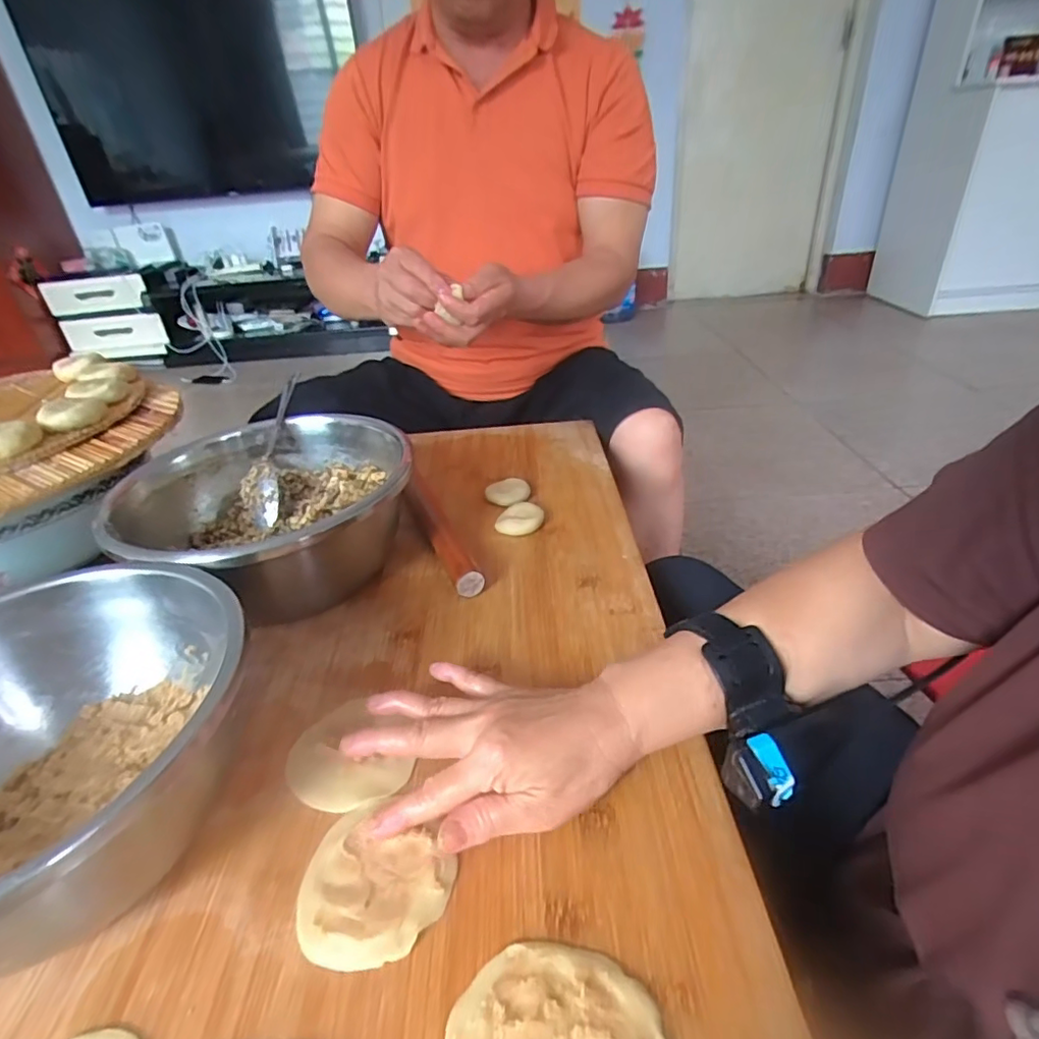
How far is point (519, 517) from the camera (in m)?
0.567
